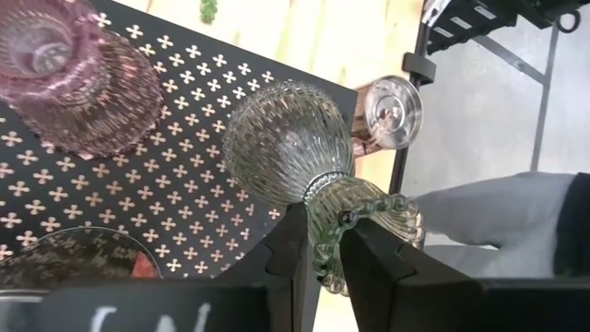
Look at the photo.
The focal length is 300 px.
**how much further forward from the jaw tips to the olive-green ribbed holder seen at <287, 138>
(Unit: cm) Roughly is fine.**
2 cm

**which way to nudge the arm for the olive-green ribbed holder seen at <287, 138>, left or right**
left

